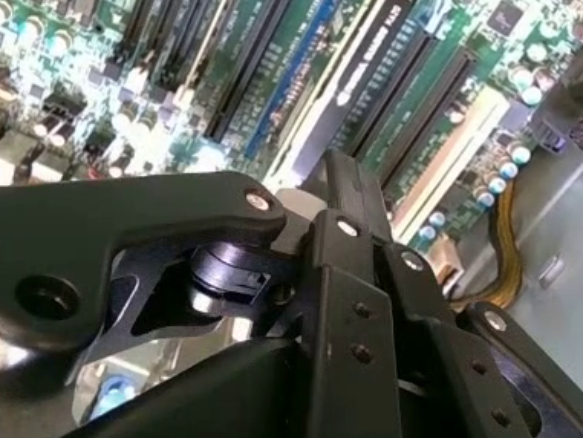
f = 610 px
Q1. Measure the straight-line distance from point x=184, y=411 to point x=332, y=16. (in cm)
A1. Around 21.1 centimetres

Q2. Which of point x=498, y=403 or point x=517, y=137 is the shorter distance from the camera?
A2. Point x=498, y=403

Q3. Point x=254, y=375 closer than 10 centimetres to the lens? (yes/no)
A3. Yes

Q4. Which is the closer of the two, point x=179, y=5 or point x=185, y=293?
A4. Point x=185, y=293

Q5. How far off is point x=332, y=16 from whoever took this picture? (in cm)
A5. Around 24.9 centimetres

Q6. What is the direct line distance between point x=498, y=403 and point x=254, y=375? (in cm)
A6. Around 3.6 centimetres

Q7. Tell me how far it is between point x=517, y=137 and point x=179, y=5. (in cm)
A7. Around 16.0 centimetres

